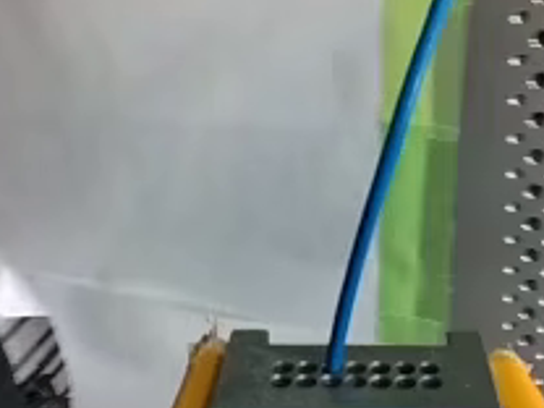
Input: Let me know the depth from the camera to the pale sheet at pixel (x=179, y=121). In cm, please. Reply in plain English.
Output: The camera sees the pale sheet at pixel (x=179, y=121) at a depth of 46.9 cm.
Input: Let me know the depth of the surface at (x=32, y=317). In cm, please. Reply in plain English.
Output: The camera sees the surface at (x=32, y=317) at a depth of 64.1 cm.
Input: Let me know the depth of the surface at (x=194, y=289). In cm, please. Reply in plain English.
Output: The camera sees the surface at (x=194, y=289) at a depth of 53.6 cm.
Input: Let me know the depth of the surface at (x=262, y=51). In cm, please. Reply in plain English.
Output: The camera sees the surface at (x=262, y=51) at a depth of 42.2 cm.
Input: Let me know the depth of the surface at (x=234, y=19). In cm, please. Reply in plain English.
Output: The camera sees the surface at (x=234, y=19) at a depth of 41.9 cm.
